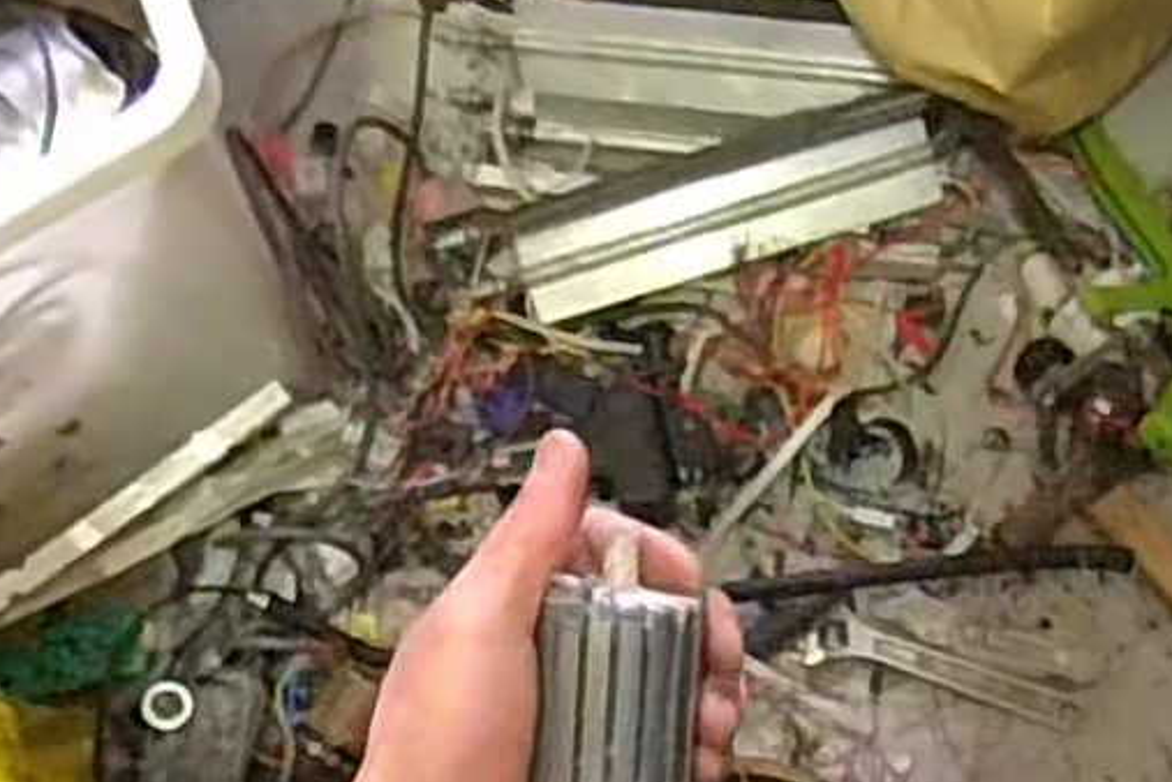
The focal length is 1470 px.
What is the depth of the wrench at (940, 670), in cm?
80.2
